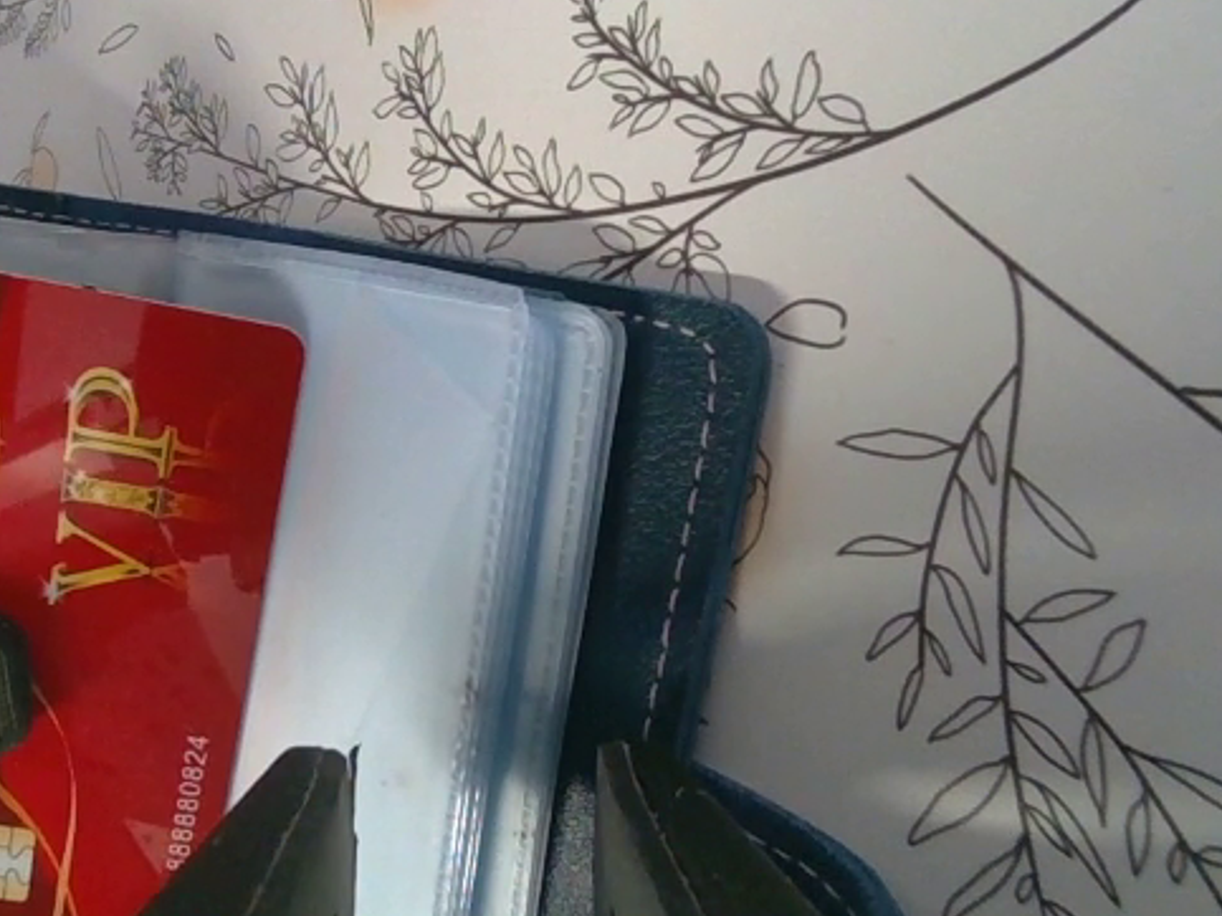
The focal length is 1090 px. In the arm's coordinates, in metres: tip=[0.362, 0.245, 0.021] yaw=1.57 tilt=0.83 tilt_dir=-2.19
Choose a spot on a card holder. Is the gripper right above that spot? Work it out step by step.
Card holder: at (697, 342)
Going straight down, the gripper lands at: (548, 780)
Gap right in the image ≈ 0.014 m
Gap up in the image ≈ 0.040 m
Image right, in the arm's axes = (cos(yaw), sin(yaw)) = (cos(1.57), sin(1.57)) = (0.001, 1.000)
Image up, in the arm's axes = (-sin(yaw), cos(yaw)) = (-1.000, 0.001)
Move = gap right · image right + gap up · image up = 0.014 · (0.001, 1.000) + 0.040 · (-1.000, 0.001) = (-0.040, 0.014) m
New position = tip + move = (0.362, 0.245) + (-0.040, 0.014) = (0.322, 0.259) m
Length of the move = √((-0.040)² + 0.014²) = 0.042 m
Lined up (within 0.02 m)? 0.042 ≥ 0.02, so no
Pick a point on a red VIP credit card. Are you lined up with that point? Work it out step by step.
Red VIP credit card: at (41, 426)
Going straight down, the gripper lands at: (548, 780)
Gap right in the image ≈ -0.050 m
Gap up in the image ≈ 0.033 m
Image right, in the arm's axes = (cos(yaw), sin(yaw)) = (cos(1.57), sin(1.57)) = (0.001, 1.000)
Image up, in the arm's axes = (-sin(yaw), cos(yaw)) = (-1.000, 0.001)
Move = gap right · image right + gap up · image up = -0.050 · (0.001, 1.000) + 0.033 · (-1.000, 0.001) = (-0.033, -0.050) m
New position = tip + move = (0.362, 0.245) + (-0.033, -0.050) = (0.329, 0.195) m
Length of the move = √((-0.033)² + (-0.050)²) = 0.060 m
Lined up (within 0.02 m)? 0.060 ≥ 0.02, so no
